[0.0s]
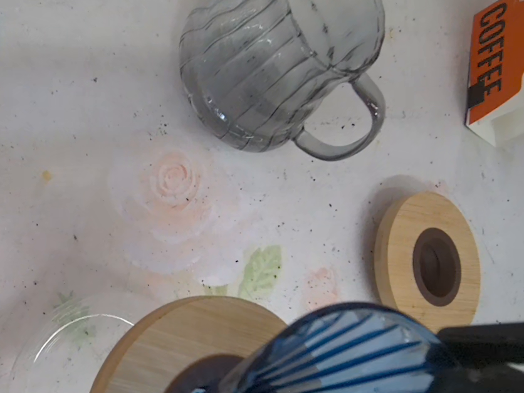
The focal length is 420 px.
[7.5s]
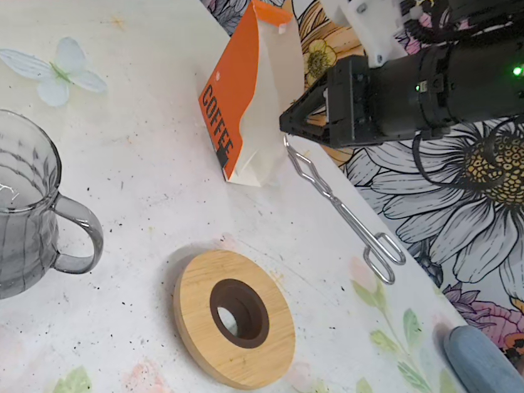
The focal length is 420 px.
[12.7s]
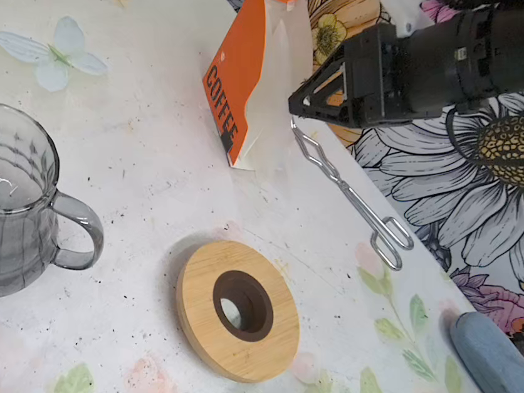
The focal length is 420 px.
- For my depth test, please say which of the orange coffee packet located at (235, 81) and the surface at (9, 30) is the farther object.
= orange coffee packet located at (235, 81)
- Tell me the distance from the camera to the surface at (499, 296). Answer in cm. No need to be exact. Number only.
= 71
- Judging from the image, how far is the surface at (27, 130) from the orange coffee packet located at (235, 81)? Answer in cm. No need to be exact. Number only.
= 27
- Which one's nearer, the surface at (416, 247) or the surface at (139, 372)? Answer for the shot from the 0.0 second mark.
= surface at (139, 372)
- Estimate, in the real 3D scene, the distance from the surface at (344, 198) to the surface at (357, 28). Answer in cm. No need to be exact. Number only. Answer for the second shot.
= 27
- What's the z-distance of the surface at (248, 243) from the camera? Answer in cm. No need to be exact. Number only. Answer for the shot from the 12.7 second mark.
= 45
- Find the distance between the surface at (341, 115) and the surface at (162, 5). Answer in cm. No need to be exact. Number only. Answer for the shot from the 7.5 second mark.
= 39
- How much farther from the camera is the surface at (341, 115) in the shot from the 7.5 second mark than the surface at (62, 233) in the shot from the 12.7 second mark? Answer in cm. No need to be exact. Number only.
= 7
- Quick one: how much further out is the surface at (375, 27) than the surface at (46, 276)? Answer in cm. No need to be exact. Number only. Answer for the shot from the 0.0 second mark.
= 7
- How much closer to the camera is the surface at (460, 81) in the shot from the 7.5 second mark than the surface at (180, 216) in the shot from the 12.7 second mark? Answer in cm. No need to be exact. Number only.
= 6
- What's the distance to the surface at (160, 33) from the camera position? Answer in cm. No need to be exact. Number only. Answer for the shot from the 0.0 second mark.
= 30
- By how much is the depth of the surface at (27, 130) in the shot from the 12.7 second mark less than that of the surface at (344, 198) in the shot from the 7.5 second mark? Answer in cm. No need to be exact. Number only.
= 39
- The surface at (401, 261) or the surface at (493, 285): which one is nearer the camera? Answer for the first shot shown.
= surface at (401, 261)
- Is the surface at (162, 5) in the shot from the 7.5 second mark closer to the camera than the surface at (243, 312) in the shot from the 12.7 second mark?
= No
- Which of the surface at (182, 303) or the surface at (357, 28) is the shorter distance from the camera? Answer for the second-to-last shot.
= surface at (182, 303)
